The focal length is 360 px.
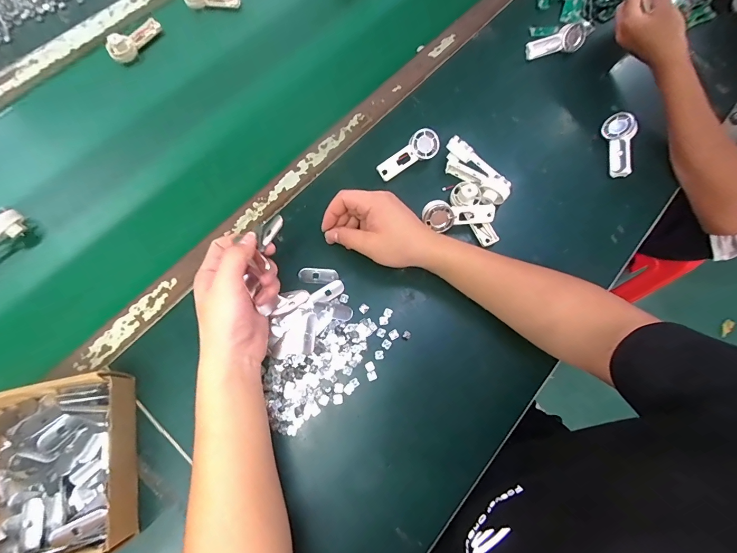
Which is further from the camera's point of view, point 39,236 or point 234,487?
point 39,236

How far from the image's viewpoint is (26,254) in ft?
1.54

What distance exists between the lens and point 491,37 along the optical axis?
1.903 ft

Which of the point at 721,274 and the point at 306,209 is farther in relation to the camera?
the point at 721,274

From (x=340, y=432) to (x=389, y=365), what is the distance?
0.09 metres

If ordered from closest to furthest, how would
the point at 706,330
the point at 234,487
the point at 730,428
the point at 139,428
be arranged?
the point at 730,428 → the point at 234,487 → the point at 139,428 → the point at 706,330

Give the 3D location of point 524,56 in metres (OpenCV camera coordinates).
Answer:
(0.247, -0.348, 0.563)

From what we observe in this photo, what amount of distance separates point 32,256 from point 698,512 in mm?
702

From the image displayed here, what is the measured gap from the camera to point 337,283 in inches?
17.81

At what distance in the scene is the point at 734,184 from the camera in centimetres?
47.0

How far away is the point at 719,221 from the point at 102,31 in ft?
3.20

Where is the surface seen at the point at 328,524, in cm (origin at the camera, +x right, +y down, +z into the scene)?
(-4.3, 26.3, 37.7)

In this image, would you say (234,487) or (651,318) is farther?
(651,318)

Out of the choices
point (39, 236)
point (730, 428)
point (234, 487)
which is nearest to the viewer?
point (730, 428)

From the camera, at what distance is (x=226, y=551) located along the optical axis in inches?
11.62

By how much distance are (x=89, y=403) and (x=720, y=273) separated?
5.900 ft

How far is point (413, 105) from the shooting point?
0.54 m

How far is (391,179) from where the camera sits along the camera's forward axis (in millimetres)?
495

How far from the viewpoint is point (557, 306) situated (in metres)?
0.39

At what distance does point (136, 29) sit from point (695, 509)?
2.744 ft

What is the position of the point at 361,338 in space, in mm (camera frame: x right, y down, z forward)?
(-9, 76, 436)

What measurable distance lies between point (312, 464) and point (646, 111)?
68.5cm

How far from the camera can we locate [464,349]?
440 mm
